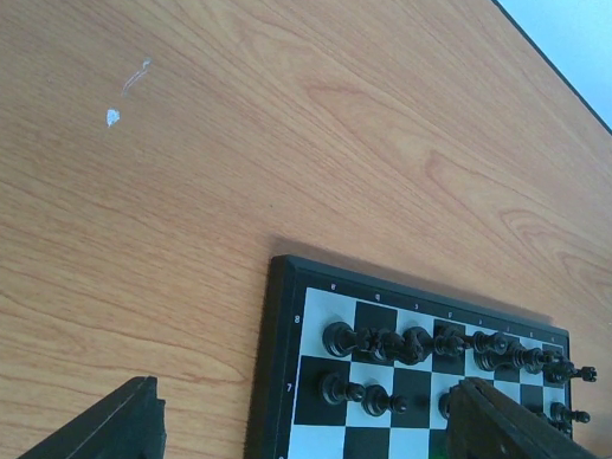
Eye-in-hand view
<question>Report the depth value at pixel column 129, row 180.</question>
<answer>20.2 centimeters</answer>
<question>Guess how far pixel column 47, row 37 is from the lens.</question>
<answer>19.2 centimeters</answer>
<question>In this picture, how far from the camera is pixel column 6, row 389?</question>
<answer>16.2 centimeters</answer>
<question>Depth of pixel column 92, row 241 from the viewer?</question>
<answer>18.9 centimeters</answer>
